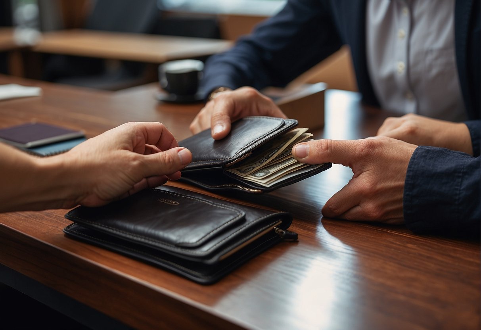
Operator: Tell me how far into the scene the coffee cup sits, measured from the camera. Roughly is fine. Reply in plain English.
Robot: It's roughly 156 centimeters from the lens.
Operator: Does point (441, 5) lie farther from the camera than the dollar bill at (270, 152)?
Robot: yes
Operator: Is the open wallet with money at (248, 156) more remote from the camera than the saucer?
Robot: no
